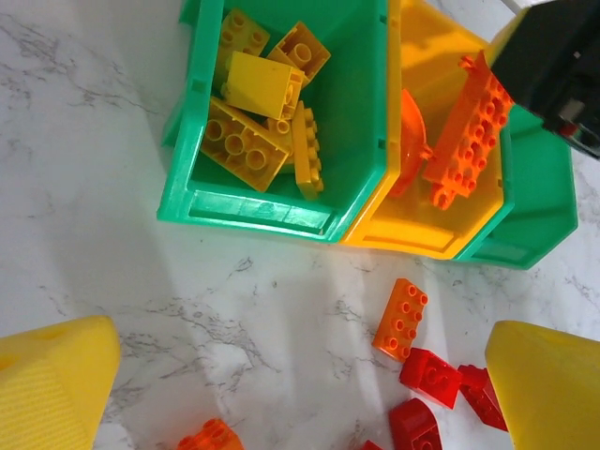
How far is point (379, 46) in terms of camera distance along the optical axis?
0.236 m

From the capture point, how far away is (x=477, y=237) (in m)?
0.300

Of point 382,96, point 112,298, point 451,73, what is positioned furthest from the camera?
point 451,73

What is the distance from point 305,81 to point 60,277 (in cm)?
18.9

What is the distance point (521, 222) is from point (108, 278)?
381mm

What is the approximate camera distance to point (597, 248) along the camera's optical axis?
0.534 metres

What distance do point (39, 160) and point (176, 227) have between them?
0.082 m

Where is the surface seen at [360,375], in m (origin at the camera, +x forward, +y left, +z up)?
(0.289, -0.049, -0.120)

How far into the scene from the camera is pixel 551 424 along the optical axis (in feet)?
0.235

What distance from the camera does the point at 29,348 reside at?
0.242 ft

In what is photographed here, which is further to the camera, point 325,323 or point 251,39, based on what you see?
point 325,323

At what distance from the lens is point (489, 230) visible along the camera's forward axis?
0.977 ft

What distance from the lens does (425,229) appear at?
0.919ft

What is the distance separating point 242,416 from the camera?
0.237 meters

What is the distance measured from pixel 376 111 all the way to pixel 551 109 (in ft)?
0.303

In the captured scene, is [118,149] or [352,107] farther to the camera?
[352,107]

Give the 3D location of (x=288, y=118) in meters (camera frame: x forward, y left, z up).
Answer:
(0.242, 0.007, 0.069)

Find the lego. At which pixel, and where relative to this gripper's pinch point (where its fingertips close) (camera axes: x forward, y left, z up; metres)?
[466,129], offset (0.149, -0.111, 0.092)
